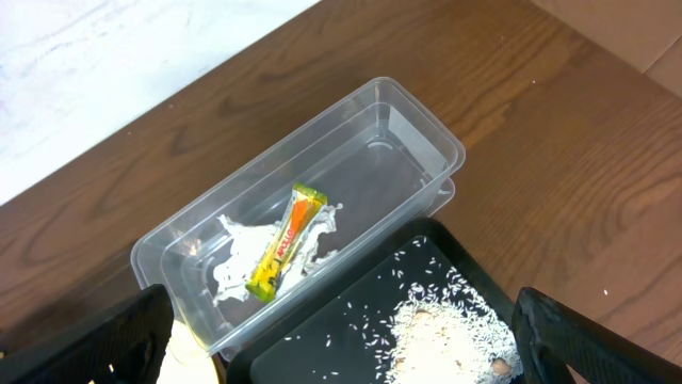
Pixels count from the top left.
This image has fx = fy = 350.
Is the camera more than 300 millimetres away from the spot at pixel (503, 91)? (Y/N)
Y
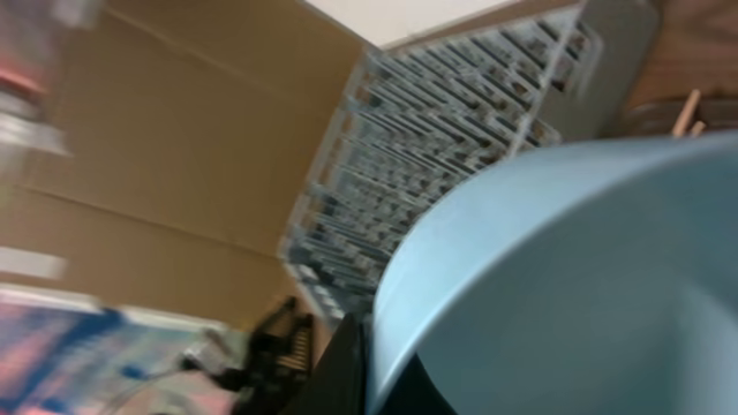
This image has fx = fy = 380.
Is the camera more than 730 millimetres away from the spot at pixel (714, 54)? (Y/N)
N
